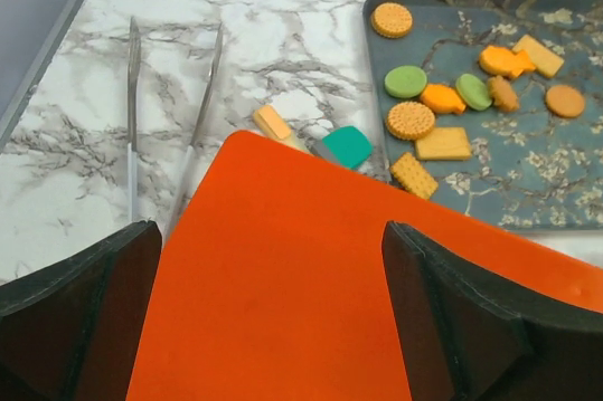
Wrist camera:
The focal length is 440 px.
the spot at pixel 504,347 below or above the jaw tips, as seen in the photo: below
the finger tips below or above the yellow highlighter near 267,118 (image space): below
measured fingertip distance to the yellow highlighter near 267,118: 0.302 m
